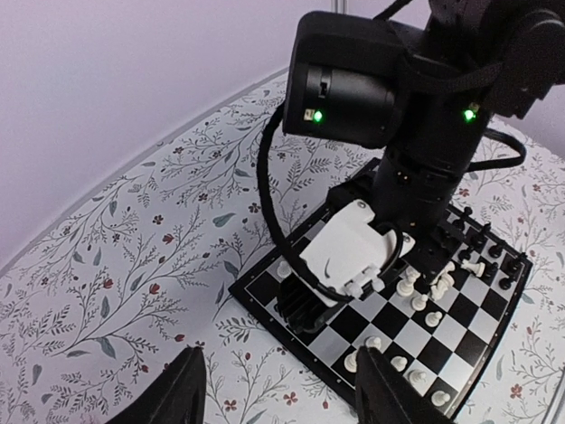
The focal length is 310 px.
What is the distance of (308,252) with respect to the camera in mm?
187

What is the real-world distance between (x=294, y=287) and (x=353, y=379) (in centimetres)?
15.7

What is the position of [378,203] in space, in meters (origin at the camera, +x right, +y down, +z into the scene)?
(0.065, -0.005, 0.203)

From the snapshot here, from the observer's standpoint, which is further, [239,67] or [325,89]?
[239,67]

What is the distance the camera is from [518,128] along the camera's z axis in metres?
0.517

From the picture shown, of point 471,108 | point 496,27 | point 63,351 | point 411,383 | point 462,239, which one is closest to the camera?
point 496,27

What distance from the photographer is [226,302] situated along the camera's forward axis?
343 mm

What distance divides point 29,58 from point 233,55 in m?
0.386

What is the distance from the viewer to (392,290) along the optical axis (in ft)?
1.045

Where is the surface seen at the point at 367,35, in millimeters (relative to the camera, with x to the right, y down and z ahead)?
(40, -83, 126)

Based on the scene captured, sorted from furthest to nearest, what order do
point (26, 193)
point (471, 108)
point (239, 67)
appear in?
point (239, 67) → point (26, 193) → point (471, 108)

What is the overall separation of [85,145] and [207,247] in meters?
0.283

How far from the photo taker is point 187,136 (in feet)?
1.727

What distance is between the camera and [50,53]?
309 millimetres

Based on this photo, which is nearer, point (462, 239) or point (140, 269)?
point (462, 239)

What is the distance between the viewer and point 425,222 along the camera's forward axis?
191 mm

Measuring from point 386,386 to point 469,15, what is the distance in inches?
5.79

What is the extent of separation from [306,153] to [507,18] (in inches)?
15.55

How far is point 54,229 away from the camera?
1.387ft

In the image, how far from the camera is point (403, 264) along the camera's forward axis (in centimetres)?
20.5

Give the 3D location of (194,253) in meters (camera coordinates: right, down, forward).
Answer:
(-0.113, 0.054, 0.384)

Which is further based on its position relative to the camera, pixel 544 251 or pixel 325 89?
pixel 544 251

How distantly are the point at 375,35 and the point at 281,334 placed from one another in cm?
27.7
